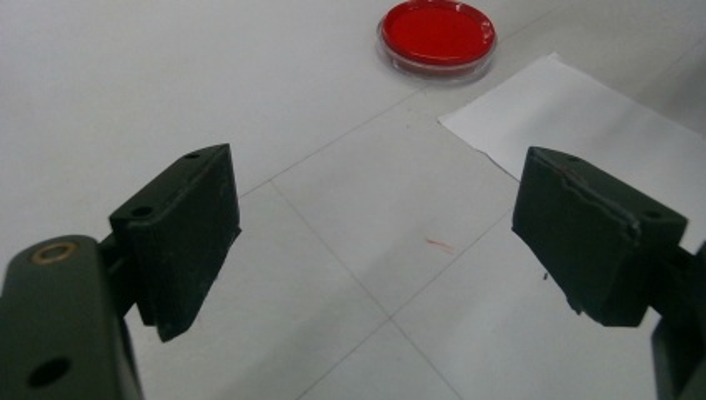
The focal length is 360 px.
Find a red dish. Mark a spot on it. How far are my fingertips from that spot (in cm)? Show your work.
Where the fingertips would meet: at (369, 184), depth ≈ 10.8 cm
Red dish: at (437, 39), depth ≈ 23.8 cm
Forward = object depth - fingertip depth = 23.8 - 10.8 = 13.0 cm
Right of the fingertips ≈ 5.1 cm
Down from the fingertips ≈ -10.2 cm
Total distance = √(forward² + right² + down²) = √(13.0² + 5.1² + (-10.2)²) = 17.3 cm
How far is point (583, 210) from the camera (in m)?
0.065
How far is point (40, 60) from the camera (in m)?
0.245
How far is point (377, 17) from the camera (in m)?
0.277
